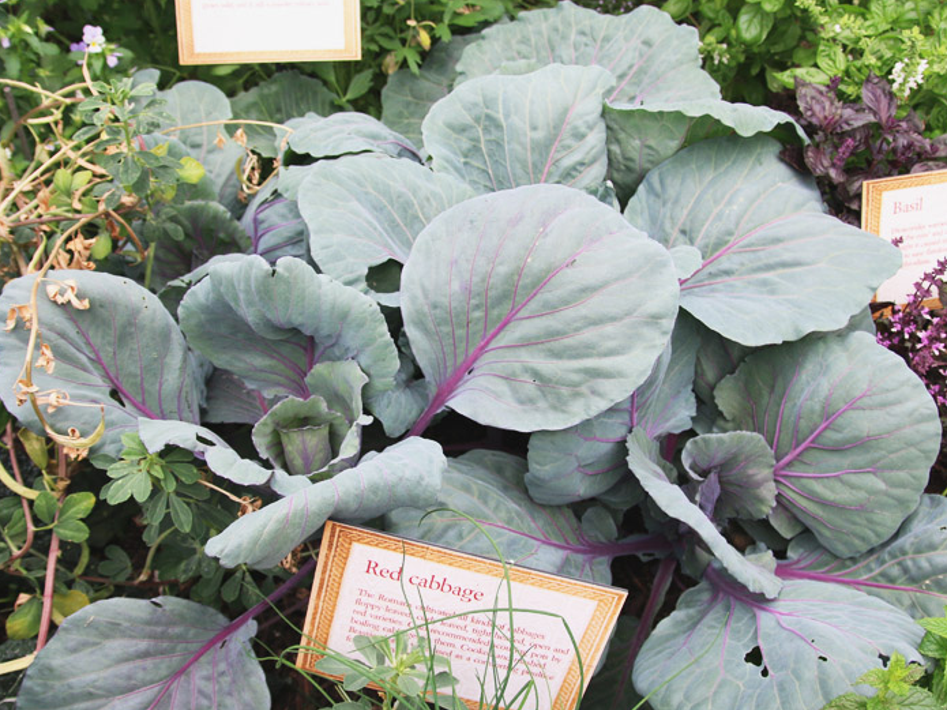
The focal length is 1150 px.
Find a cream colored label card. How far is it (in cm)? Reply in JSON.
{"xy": [465, 620], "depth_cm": 70.3}
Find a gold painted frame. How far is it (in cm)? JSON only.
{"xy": [470, 564], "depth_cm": 69.4}
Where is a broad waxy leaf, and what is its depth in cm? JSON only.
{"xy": [765, 656], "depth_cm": 71.9}
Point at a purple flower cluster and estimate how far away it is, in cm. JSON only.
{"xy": [935, 341], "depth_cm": 83.2}
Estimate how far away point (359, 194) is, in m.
0.77
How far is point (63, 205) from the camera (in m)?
0.81
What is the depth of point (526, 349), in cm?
72.0
